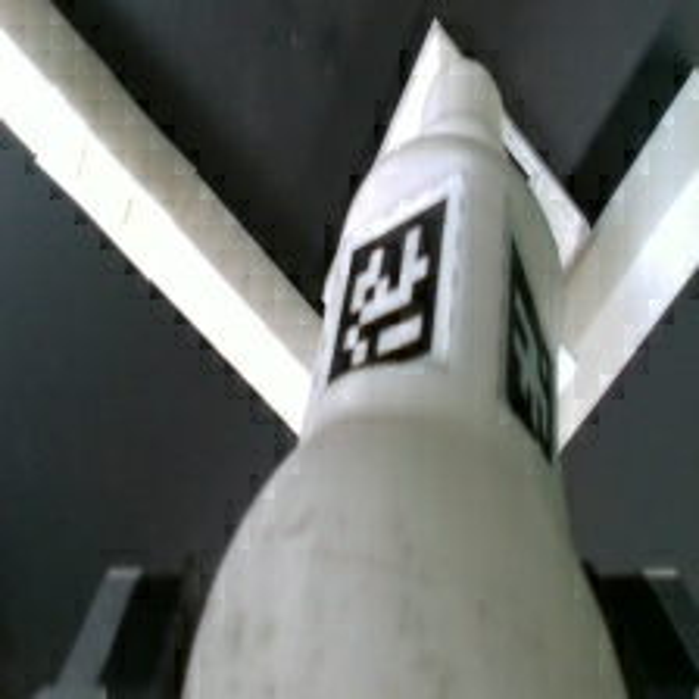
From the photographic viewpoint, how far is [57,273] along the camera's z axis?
0.247m

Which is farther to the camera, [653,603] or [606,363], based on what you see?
[606,363]

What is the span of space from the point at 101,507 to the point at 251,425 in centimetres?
10.1

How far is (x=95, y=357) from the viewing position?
26.1 centimetres

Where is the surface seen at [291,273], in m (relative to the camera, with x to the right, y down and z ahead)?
(-0.031, -0.019, 0.240)

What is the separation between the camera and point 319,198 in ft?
0.744

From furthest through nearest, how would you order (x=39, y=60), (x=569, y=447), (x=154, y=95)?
(x=569, y=447) → (x=154, y=95) → (x=39, y=60)

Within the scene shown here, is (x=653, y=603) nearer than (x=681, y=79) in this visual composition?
Yes

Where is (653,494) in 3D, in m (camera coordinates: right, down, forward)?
(0.164, 0.046, 0.270)

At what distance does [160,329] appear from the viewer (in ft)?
0.833

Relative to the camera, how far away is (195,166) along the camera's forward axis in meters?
0.226

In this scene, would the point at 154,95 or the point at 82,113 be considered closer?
the point at 82,113

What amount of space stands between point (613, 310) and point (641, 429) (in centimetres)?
7.7

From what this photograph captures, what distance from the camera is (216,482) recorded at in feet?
0.932

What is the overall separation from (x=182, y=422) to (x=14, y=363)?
0.296 feet

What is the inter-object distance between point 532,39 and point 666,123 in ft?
0.198

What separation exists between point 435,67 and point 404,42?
0.016 meters

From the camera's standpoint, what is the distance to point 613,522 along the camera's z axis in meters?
0.278

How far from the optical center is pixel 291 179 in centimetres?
22.5

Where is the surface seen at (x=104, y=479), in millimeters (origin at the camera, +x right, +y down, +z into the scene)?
(-145, 44, 288)

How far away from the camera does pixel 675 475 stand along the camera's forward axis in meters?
0.265

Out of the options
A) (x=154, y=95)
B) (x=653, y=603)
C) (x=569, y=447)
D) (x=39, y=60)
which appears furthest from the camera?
(x=569, y=447)

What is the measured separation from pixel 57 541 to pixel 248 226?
0.181m
